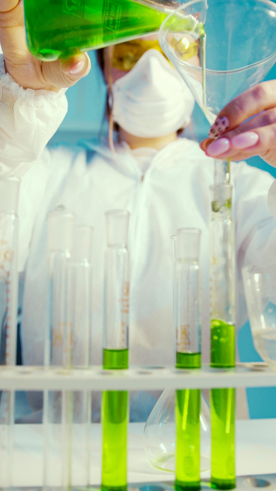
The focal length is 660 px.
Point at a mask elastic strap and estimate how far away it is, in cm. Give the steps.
Position in the image: (109, 95)
Edge pixels: (108, 46), (114, 157)
Size in pixels = sqrt((114 - 108)**2 + (157 - 46)**2) = 111 px
Real size ~ 17.8 cm
Depth = focal length * real size / size in pixels = 660 * 17.8 / 111 = 105.8 cm
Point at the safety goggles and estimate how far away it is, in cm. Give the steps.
Position in the image: (132, 52)
Edge pixels: (112, 61), (158, 42)
Size in pixels = sqrt((158 - 112)**2 + (61 - 42)**2) = 50 px
Real size ~ 7.7 cm
Depth = focal length * real size / size in pixels = 660 * 7.7 / 50 = 101.6 cm
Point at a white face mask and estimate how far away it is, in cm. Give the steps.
Position in the image: (152, 98)
Edge pixels: (152, 49), (153, 137)
Size in pixels = sqrt((153 - 152)**2 + (137 - 49)**2) = 88 px
Real size ~ 13.7 cm
Depth = focal length * real size / size in pixels = 660 * 13.7 / 88 = 102.8 cm
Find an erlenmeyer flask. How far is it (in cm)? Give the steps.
Position in the image: (167, 434)
Edge pixels: (173, 391), (173, 471)
Size in pixels = 471 - 391 = 80 px
Real size ~ 7.9 cm
Depth = focal length * real size / size in pixels = 660 * 7.9 / 80 = 65.2 cm
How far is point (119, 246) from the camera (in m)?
0.560
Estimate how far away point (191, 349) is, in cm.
55.9
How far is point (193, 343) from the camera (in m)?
0.559
